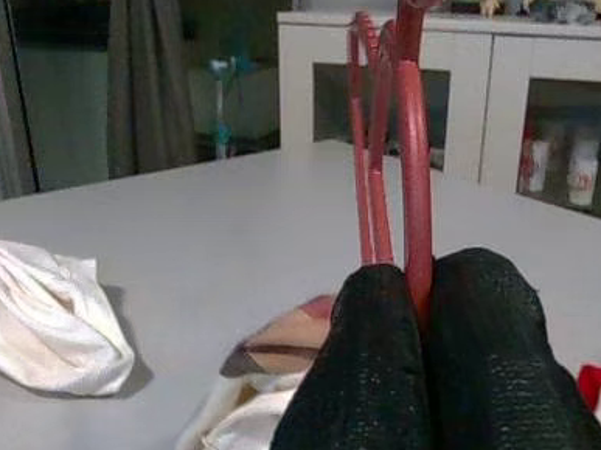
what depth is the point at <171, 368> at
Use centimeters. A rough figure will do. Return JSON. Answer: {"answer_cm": 43}
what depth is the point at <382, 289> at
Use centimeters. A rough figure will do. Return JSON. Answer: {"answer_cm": 9}
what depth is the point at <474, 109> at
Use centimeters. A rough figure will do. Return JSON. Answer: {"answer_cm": 109}
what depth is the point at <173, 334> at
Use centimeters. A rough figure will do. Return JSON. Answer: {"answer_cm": 47}
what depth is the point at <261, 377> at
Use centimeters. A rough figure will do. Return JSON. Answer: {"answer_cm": 28}
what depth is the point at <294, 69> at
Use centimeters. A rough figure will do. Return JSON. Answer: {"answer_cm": 118}
